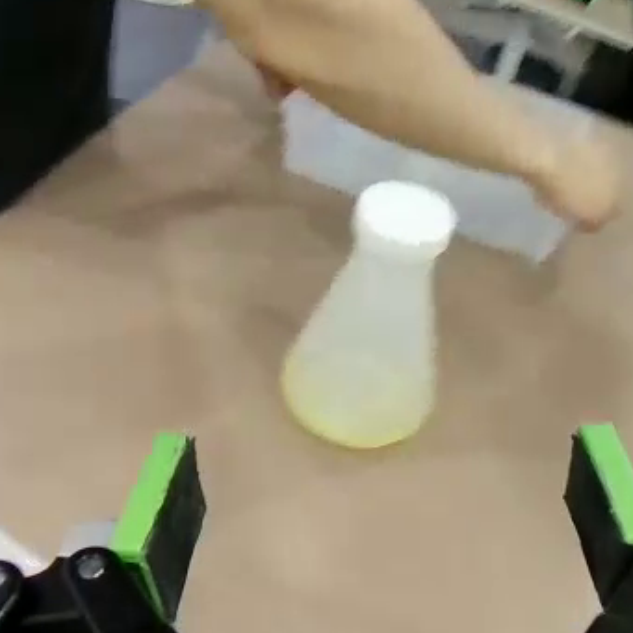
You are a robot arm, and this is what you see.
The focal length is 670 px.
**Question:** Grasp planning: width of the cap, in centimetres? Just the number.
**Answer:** 5.2

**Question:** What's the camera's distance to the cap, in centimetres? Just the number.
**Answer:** 35.1

